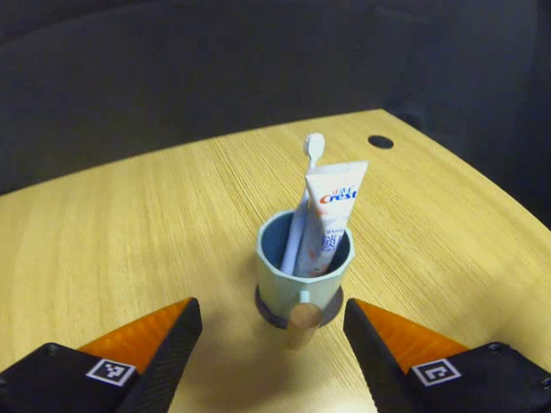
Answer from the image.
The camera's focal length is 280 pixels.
Input: Depth to the surface at [146, 285], please.
Output: Approx. 0.328m
Input: Measured from the camera, is the surface at [140, 138] farther than the surface at [148, 16]? (Y/N)
Output: Y
Input: Please report the distance between the lens and the surface at [150, 240].
Output: Approx. 0.377m
Input: How far from the camera would you say the surface at [204, 187] is?
Output: Approx. 0.442m
Input: I need to know: is the surface at [172, 61] nearer the camera than the surface at [208, 91] is? (Y/N)
Output: Y
Input: I need the actual distance from the surface at [146, 285] to the surface at [208, 91], not the on-screen one.
Output: Approx. 0.359m
Input: What's the as-the-crow-flies distance from the surface at [172, 61] to the surface at [148, 16]?
Output: Approx. 0.098m
Input: Now find how far the surface at [140, 138] is from the surface at [204, 187].
Output: Approx. 0.163m
